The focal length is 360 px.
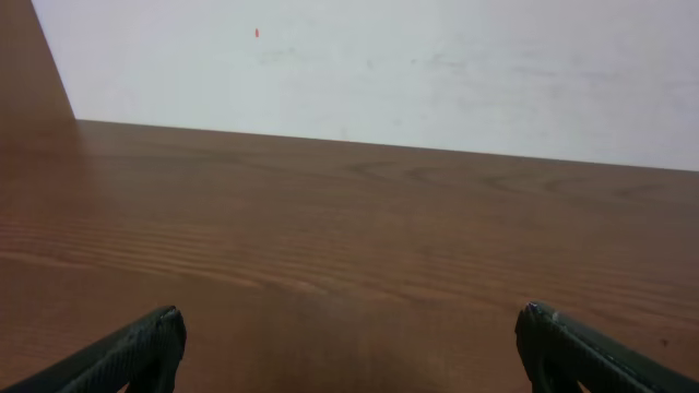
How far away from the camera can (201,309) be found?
29.9cm

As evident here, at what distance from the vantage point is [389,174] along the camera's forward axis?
52.6cm

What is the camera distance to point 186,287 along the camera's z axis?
31.9 cm

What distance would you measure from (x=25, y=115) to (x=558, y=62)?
851 mm

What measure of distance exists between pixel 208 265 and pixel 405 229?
8.47 inches

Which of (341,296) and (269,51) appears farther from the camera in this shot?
(269,51)

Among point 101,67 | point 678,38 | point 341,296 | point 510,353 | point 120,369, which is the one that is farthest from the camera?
point 101,67

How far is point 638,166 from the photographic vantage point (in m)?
0.598

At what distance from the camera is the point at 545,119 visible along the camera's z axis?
0.570m

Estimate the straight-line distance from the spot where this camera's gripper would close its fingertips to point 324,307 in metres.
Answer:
0.224

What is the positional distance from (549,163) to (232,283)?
53.5 cm

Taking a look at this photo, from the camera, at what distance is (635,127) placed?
56.5cm

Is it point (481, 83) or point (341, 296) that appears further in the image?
point (481, 83)

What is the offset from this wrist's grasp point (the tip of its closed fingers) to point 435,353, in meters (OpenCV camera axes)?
(0.066, 0.088, 0.181)

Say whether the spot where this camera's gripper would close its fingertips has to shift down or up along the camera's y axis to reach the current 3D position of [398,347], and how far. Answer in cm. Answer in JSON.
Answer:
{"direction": "down", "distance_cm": 8.5}

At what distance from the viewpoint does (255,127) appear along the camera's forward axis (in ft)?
2.028

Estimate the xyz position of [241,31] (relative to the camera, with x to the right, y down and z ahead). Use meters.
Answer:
(-0.170, -0.256, 0.542)

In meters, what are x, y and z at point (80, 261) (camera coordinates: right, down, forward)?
(-0.263, 0.062, 0.339)

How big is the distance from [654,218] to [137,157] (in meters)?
0.730

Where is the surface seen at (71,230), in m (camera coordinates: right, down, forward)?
(-0.303, 0.036, 0.378)

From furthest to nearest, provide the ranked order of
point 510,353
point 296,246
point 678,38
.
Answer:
1. point 678,38
2. point 296,246
3. point 510,353

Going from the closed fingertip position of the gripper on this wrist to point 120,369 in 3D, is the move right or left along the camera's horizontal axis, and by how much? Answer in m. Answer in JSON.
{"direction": "left", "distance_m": 0.045}

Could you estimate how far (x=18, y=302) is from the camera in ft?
0.967

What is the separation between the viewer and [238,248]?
0.368 metres

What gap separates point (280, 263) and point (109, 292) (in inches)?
5.89

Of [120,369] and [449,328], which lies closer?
[120,369]

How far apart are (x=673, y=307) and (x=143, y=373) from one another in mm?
436
